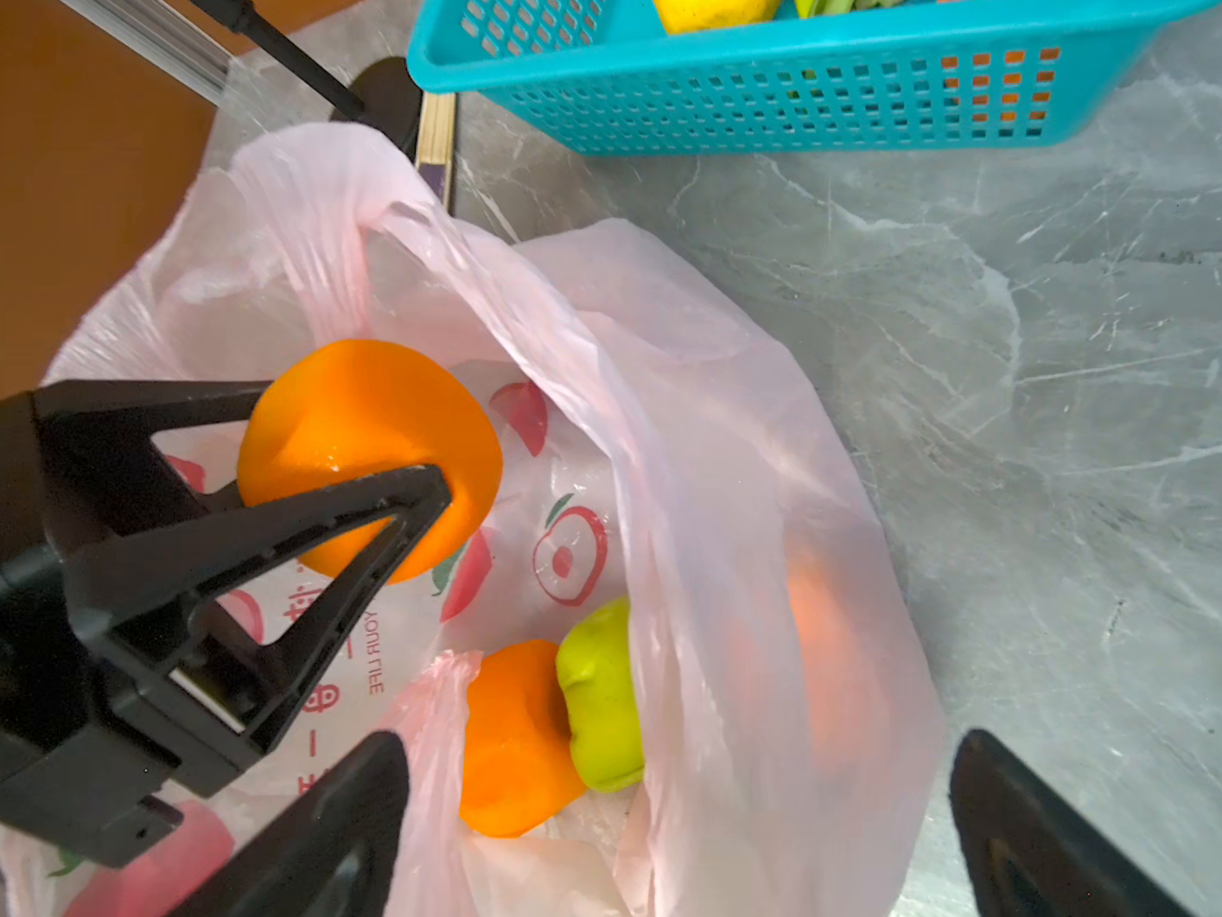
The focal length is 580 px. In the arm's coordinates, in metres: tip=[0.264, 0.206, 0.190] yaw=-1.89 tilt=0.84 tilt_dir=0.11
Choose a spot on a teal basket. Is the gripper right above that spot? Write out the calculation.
Teal basket: at (537, 28)
Going straight down, the gripper lands at: (848, 662)
Error right in the image ≈ -0.145 m
Error up in the image ≈ 0.337 m
Image right, in the arm's axes = (cos(yaw), sin(yaw)) = (cos(-1.89), sin(-1.89)) = (-0.314, -0.949)
Image up, in the arm's axes = (-sin(yaw), cos(yaw)) = (0.949, -0.314)
Move = error right * image right + error up * image up = -0.145 * (-0.314, -0.949) + 0.337 * (0.949, -0.314) = (0.365, 0.032) m
Target = tip + move = (0.264, 0.206) + (0.365, 0.032) = (0.629, 0.238) m
Distance to move = sqrt(0.365^2 + 0.032^2) = 0.366 m
Lined up (within 0.02 m)? 0.366 >= 0.02, so no
